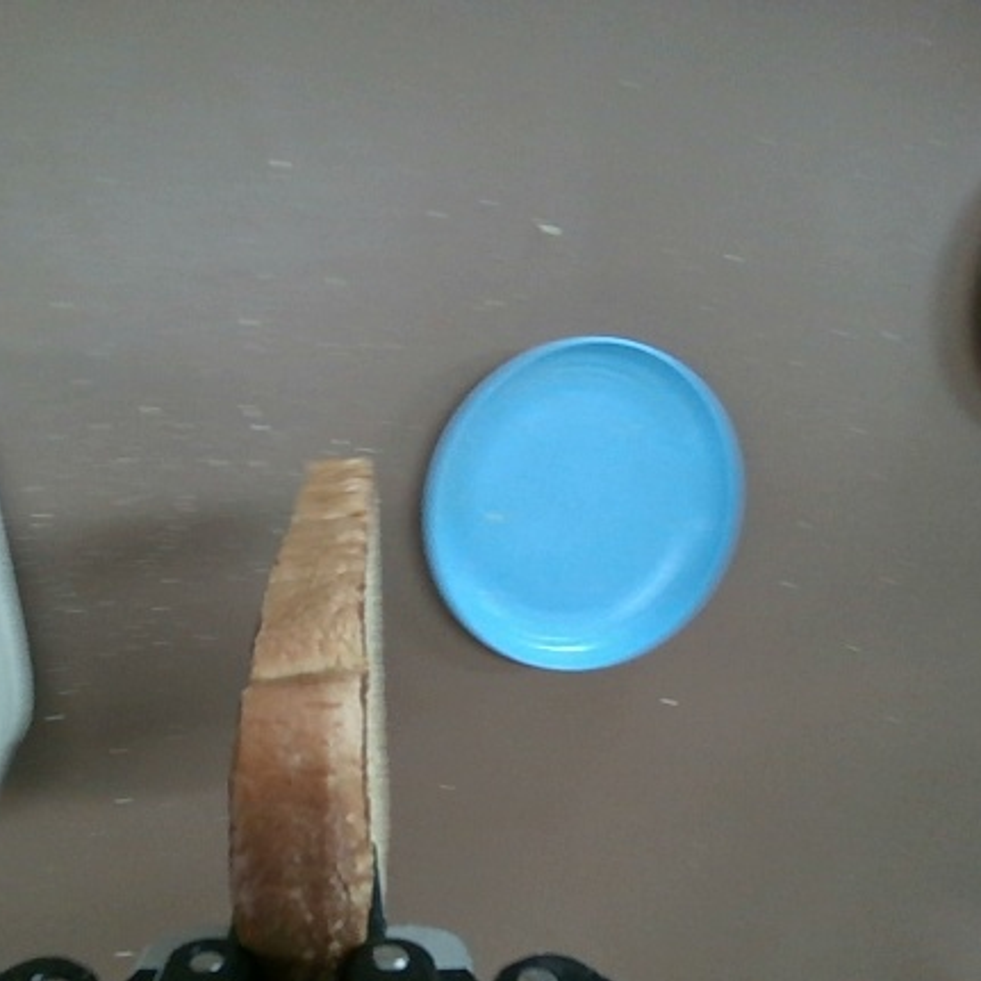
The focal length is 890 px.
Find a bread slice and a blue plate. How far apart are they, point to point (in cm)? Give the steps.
Bread slice: at (310, 790), depth ≈ 11.6 cm
Blue plate: at (583, 488), depth ≈ 53.1 cm
Offset across the image ≈ 15.3 cm
Depth offset = 53.1 - 11.6 = 41.5 cm
Distance = sqrt(offset across the image^2 + depth offset^2) = sqrt(15.3^2 + 41.5^2) = 44.2 cm
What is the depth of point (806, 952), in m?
0.666
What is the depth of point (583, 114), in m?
0.491
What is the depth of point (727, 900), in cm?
63.6
